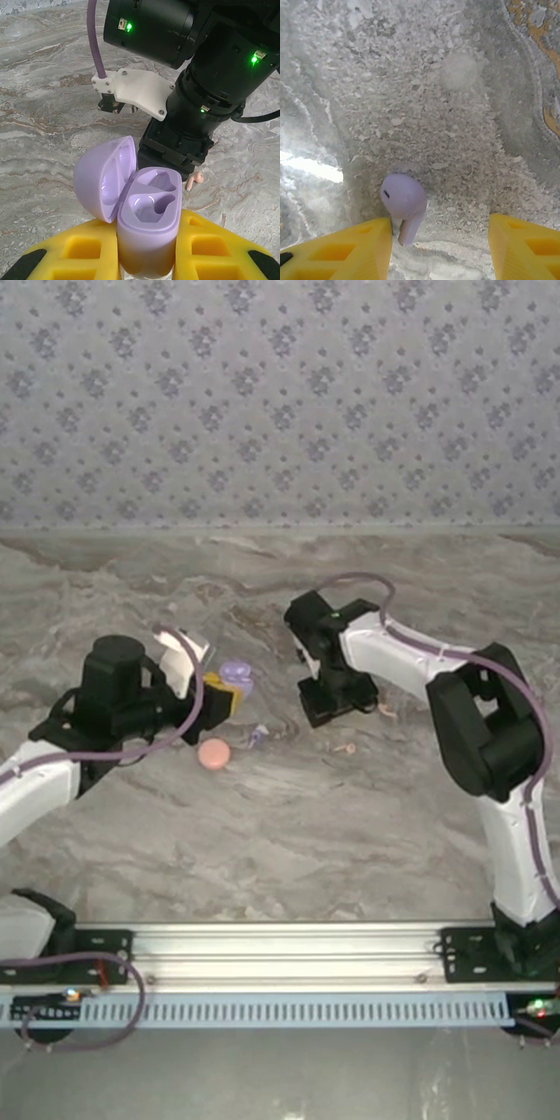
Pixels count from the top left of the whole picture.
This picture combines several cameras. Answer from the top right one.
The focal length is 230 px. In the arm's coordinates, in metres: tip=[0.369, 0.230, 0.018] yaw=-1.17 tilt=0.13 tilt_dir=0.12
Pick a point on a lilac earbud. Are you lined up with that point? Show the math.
Lilac earbud: pixel (403, 201)
Where the gripper would land: (439, 222)
Offset right in the picture ≈ -0.014 m
Offset up in the picture ≈ 0.017 m
Picture right, in the arm's axes = (cos(yaw), sin(yaw)) = (cos(-1.17), sin(-1.17)) = (0.390, -0.921)
Picture up, in the arm's axes = (-sin(yaw), cos(yaw)) = (0.921, 0.390)
Move = offset right * picture right + offset up * picture up = -0.014 * (0.390, -0.921) + 0.017 * (0.921, 0.390) = (0.010, 0.020) m
Goal = tip + move = (0.369, 0.230) + (0.010, 0.020) = (0.379, 0.250) m
Distance to move = sqrt(0.010^2 + 0.020^2) = 0.022 m
Lined up (within 0.02 m)? 0.022 >= 0.02, so no
